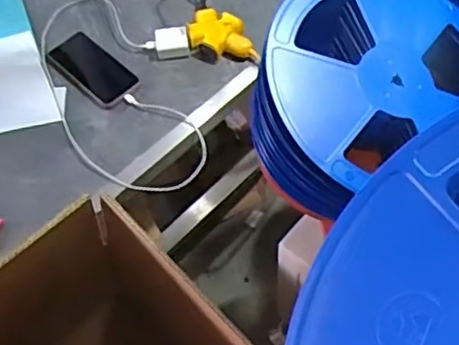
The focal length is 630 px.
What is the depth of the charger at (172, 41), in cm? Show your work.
Edge pixels: (154, 43), (188, 43)
Physical size parallel to the image plane ≈ 5.7 cm
Size in pixels = 188 − 154 = 34 px
Distance from the camera = focal length × physical size ÷ size in pixels = 630 × 5.7 ÷ 34 = 105.6 cm
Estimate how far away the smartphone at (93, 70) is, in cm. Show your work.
Edge pixels: (56, 46), (121, 99)
Physical size parallel to the image plane ≈ 13.6 cm
Size in pixels = √((121 − 56)² + (99 − 46)²) = 84 px
Distance from the camera = focal length × physical size ÷ size in pixels = 630 × 13.6 ÷ 84 = 102.0 cm
